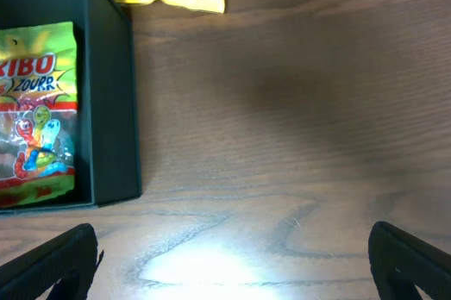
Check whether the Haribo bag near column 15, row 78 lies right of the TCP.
no
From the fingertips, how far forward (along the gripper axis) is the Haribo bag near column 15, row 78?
7.7 in
